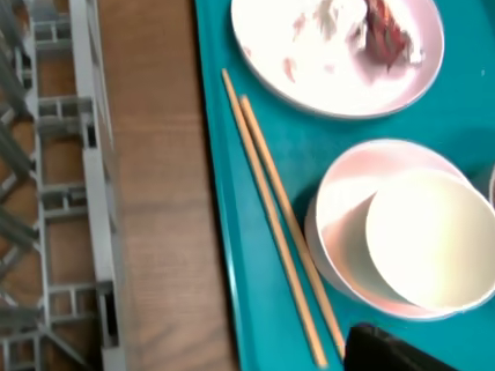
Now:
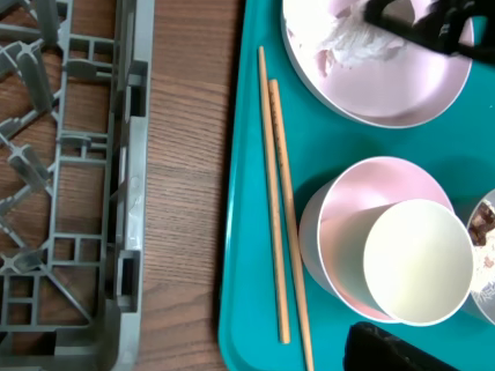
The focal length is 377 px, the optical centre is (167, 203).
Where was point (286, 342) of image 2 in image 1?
[323, 366]
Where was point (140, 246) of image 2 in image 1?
[112, 275]
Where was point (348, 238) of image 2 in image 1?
[351, 231]
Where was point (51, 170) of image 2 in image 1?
[36, 227]
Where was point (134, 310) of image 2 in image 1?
[116, 345]
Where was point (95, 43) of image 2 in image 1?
[61, 101]
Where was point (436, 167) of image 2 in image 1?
[438, 145]
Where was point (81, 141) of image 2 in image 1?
[61, 194]
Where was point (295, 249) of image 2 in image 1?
[307, 259]
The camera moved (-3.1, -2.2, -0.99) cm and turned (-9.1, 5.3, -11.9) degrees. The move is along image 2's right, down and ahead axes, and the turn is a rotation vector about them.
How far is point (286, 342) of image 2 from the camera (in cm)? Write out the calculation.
Match in image 1: (323, 366)
Lens distortion: small
Corrected for the turn = (323, 366) rotated by (9.1, -5.3, 11.9) degrees = (249, 318)
Disparity in x = 249 - 286 = -37 px
Pixels from centre = 249 - 167 = 82 px
Depth = (focal length × move right - pixels from centre × move ahead) / disparity = (377 × (-3.1) - 82 × (-0.99)) / (-37) = (-1168.7 - (-81.18)) / (-37) = -1087.52 / (-37) = 29.4 cm
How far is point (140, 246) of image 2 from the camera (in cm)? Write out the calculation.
Match in image 1: (112, 275)
Lens distortion: small
Corrected for the turn = (112, 275) rotated by (9.1, -5.3, 11.9) degrees = (69, 199)
Disparity in x = 69 - 140 = -71 px
Pixels from centre = 69 - 167 = -98 px
Depth = (focal length × move right - pixels from centre × move ahead) / disparity = (377 × (-3.1) - (-98) × (-0.99)) / (-71) = (-1168.7 - 97.02) / (-71) = -1265.72 / (-71) = 17.8 cm
